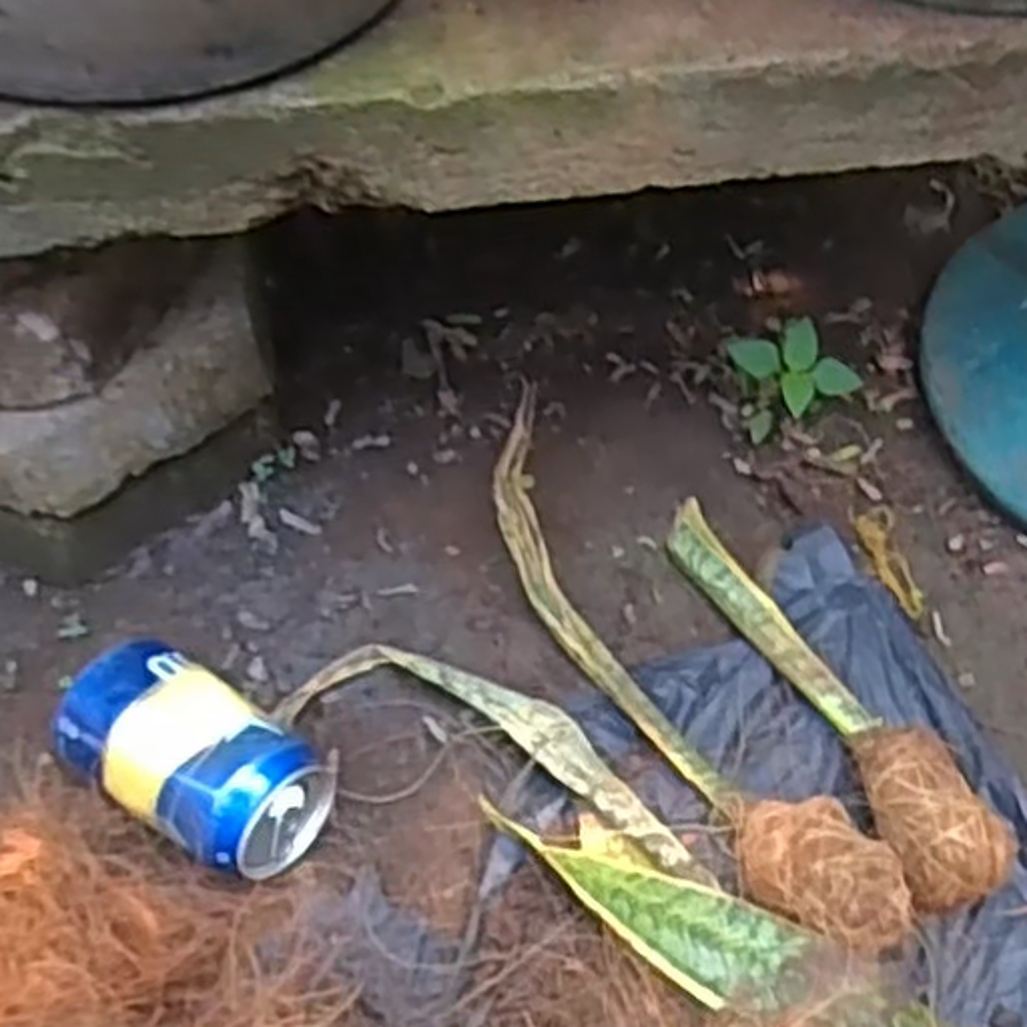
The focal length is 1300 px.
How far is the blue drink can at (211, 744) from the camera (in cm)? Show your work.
Edge pixels: (76, 675), (312, 847)
Actual size: about 12.9 cm
Size in the image = sqrt((312 - 76)^2 + (847 - 675)^2) = 292 px
Depth = focal length * actual size / size in the image = 1300 * 12.9 / 292 = 57.4 cm
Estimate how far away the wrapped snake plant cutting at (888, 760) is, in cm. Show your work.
Edge pixels: (688, 497), (975, 901)
Actual size: about 23.8 cm
Size in the image = sqrt((975 - 688)^2 + (901 - 497)^2) = 496 px
Depth = focal length * actual size / size in the image = 1300 * 23.8 / 496 = 62.4 cm
